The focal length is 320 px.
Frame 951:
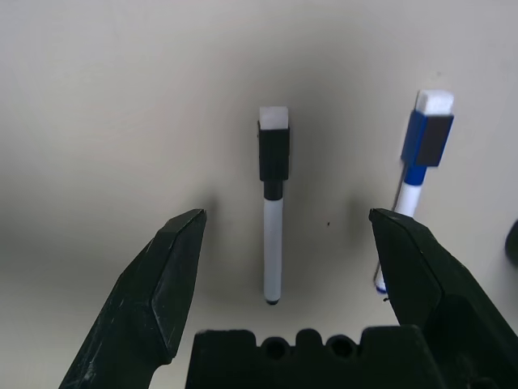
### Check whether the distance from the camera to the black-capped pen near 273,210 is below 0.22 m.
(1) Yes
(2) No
1

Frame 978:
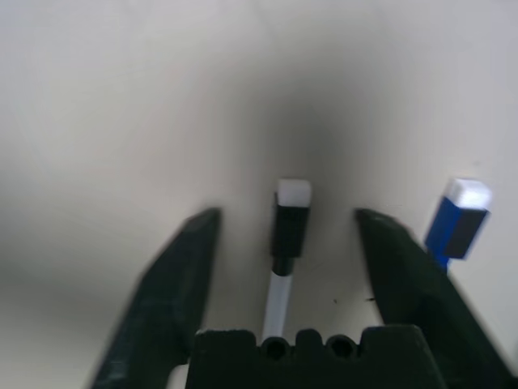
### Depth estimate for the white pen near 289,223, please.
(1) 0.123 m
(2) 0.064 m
1

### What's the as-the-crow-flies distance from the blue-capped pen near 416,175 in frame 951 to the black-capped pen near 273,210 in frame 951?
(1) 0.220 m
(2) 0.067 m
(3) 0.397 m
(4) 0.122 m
2

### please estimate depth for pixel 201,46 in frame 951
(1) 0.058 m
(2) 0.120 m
2

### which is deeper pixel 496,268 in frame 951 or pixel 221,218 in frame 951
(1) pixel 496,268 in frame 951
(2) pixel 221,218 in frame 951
1

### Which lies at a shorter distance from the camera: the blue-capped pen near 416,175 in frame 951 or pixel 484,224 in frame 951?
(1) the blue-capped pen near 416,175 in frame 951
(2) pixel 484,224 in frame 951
1

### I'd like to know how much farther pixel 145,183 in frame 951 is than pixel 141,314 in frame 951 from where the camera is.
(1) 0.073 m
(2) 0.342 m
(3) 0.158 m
1

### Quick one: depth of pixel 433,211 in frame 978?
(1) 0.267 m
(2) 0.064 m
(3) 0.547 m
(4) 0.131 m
4

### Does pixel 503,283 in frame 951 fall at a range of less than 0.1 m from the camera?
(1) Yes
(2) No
2

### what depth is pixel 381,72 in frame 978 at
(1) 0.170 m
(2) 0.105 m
2

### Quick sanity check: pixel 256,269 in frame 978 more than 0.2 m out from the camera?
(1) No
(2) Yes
1

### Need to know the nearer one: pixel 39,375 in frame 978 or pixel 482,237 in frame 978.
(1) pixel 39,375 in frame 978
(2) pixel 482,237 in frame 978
2

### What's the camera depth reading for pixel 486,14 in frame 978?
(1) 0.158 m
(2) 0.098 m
2

